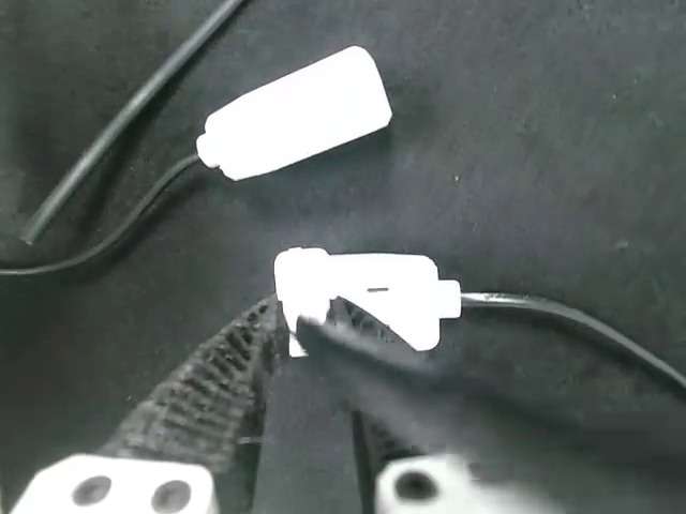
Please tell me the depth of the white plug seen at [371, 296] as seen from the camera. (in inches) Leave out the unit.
5.4

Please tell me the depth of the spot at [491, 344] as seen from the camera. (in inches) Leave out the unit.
6.5

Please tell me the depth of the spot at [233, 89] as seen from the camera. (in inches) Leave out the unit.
6.1

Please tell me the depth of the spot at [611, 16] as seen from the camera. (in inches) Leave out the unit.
5.8

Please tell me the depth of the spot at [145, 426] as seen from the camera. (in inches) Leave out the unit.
3.4

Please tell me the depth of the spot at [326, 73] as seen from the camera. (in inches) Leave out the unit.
4.9

